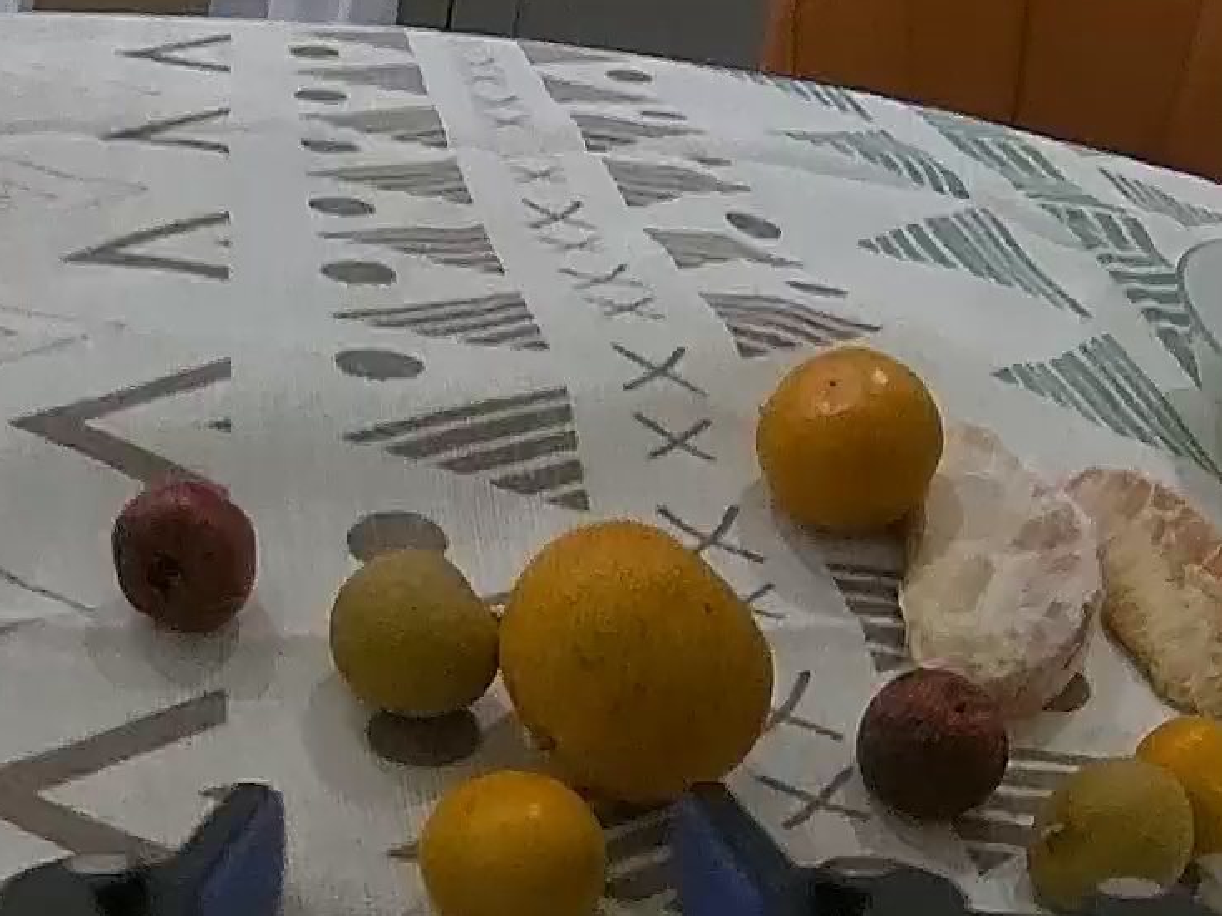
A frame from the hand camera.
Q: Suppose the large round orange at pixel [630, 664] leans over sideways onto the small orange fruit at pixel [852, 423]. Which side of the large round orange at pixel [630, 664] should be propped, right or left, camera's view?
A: right
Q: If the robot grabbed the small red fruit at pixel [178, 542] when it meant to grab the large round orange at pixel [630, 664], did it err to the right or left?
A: left
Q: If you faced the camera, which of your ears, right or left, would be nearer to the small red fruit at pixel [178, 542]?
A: right
